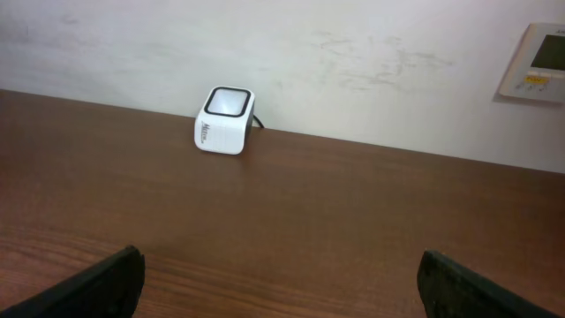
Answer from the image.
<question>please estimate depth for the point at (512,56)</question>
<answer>50.4 centimetres.</answer>
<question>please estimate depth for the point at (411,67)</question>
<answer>53.9 centimetres.</answer>
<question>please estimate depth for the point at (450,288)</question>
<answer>7.7 centimetres.</answer>
